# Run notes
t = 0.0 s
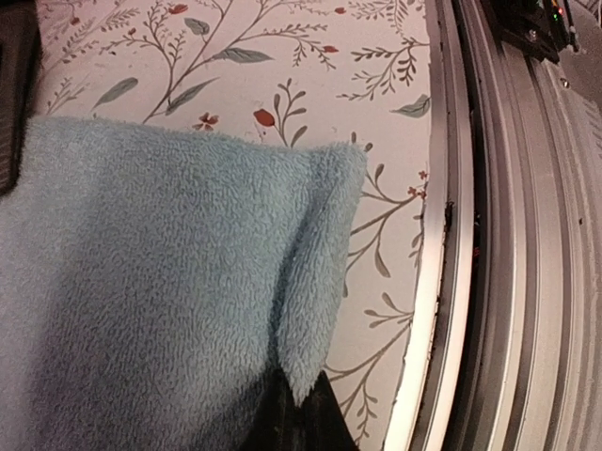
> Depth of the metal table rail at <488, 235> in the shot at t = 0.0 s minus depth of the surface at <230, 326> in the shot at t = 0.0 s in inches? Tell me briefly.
Looks like 1.8 inches.
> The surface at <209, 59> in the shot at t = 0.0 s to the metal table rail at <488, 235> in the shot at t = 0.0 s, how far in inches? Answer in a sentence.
The distance is about 6.5 inches.
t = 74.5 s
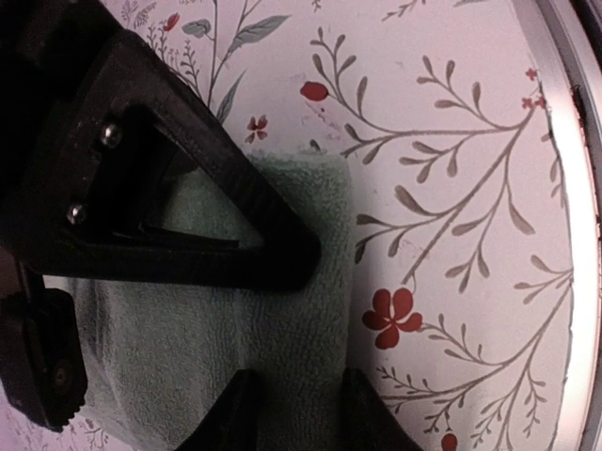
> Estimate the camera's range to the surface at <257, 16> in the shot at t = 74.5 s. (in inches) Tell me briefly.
4.7 inches or so.
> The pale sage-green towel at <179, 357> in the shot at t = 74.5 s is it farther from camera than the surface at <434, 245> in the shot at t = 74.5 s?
Yes
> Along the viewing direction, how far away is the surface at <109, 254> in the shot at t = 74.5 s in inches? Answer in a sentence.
The depth is 2.8 inches.
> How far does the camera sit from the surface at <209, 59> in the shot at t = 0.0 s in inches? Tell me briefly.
Maybe 5.7 inches.
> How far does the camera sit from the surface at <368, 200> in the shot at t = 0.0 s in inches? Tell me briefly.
Somewhere near 5.0 inches.
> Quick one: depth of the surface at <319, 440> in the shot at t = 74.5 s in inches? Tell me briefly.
About 3.5 inches from the camera.
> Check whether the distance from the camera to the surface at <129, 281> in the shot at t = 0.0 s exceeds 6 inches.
No
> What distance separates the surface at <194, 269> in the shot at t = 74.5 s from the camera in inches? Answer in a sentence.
The depth is 3.1 inches.
